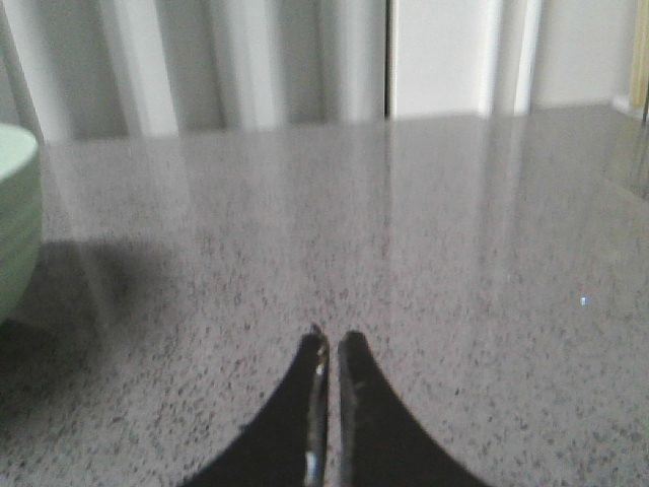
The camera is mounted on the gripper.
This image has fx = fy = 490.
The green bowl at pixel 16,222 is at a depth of 21.5cm.
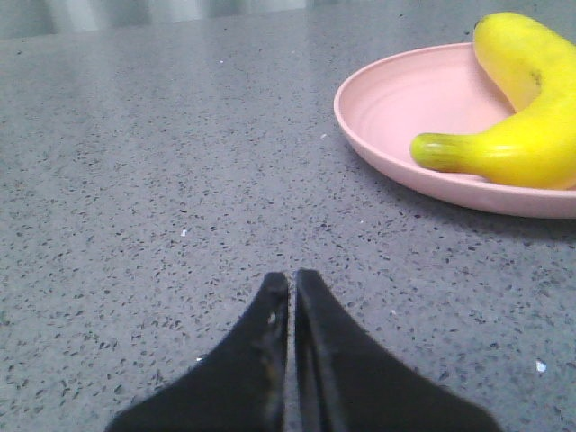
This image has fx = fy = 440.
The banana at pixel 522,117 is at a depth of 20.2cm.
